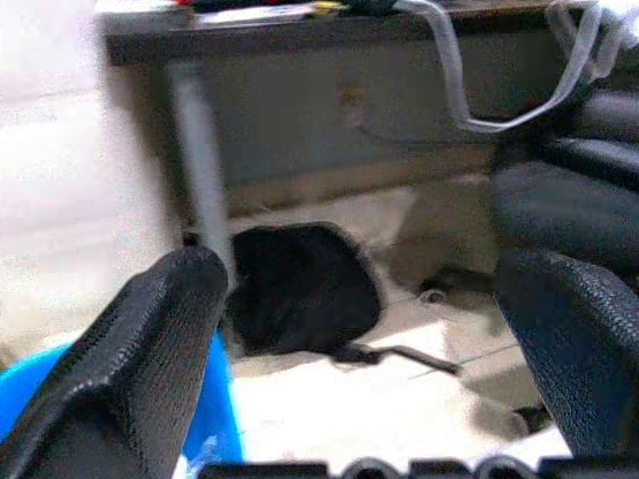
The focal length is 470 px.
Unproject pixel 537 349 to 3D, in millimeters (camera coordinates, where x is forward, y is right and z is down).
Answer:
(87, 41, 21)

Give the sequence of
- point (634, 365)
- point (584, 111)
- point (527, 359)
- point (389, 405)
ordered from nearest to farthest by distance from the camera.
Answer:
1. point (634, 365)
2. point (527, 359)
3. point (584, 111)
4. point (389, 405)

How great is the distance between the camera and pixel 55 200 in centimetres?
62.1

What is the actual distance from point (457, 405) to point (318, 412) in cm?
26.7

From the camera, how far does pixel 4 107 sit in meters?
0.533

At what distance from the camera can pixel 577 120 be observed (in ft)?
1.663

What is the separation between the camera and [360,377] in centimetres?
94.0

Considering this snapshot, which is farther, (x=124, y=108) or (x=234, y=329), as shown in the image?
(x=234, y=329)

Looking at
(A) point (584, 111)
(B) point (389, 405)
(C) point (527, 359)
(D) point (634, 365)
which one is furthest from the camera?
(B) point (389, 405)

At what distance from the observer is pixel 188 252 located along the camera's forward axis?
0.301 ft

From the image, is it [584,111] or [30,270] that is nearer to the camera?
[584,111]

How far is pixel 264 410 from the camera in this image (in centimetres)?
88.4

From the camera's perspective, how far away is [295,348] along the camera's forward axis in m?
0.940

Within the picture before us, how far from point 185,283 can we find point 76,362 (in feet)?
0.072

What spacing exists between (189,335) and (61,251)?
2.235 feet

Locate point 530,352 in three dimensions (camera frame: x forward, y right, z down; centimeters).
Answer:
(9.0, 4.1, 2.2)

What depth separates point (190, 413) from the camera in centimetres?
8.3

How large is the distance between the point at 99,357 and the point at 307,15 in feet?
1.767

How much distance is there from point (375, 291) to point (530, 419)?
367mm

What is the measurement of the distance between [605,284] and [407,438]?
85.6 centimetres

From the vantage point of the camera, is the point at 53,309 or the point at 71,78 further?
the point at 53,309

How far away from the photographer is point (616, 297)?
0.230 ft

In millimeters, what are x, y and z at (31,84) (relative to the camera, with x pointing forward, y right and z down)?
(526, -320, -173)
